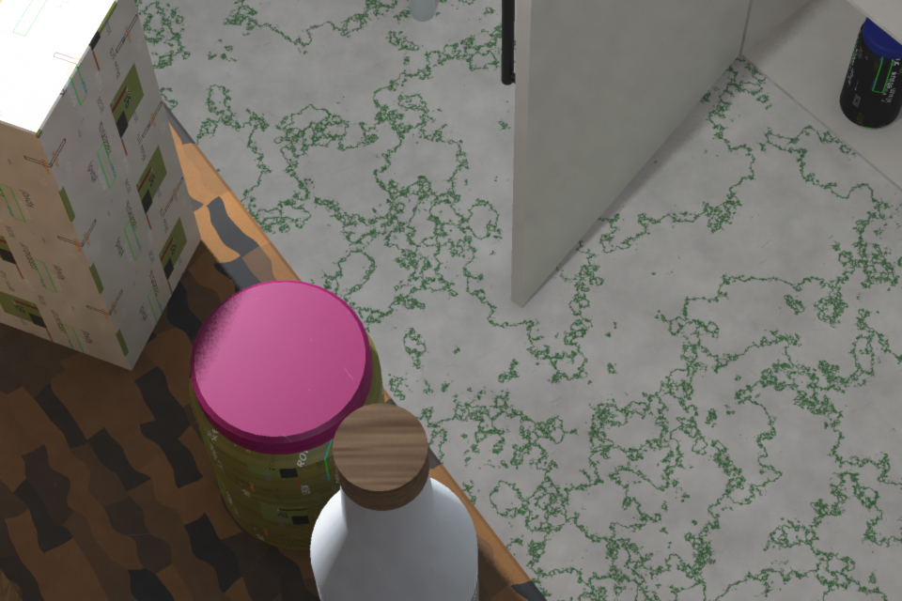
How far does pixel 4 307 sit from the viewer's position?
0.851 meters

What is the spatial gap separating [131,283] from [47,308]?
0.042m

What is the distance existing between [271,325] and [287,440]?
49 mm

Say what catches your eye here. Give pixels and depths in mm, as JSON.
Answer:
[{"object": "bottle", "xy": [391, 518], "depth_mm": 604}]

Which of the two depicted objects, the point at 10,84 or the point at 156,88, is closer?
the point at 10,84

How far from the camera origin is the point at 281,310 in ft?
2.419

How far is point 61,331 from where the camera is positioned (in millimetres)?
849

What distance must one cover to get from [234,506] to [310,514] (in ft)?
0.133

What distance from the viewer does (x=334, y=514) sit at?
64.5cm

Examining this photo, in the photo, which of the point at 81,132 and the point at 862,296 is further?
the point at 862,296

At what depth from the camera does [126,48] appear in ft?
2.394

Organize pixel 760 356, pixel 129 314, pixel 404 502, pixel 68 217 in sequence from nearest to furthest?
pixel 404 502 < pixel 68 217 < pixel 129 314 < pixel 760 356

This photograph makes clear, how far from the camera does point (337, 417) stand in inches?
28.22

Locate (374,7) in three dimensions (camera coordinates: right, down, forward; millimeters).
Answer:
(-86, -330, 2113)

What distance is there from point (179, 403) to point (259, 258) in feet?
0.267

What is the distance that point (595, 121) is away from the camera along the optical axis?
1.778m

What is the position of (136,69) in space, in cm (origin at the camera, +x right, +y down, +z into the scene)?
(-12.5, -9.2, 74.7)

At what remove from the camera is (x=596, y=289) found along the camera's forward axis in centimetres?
194.2
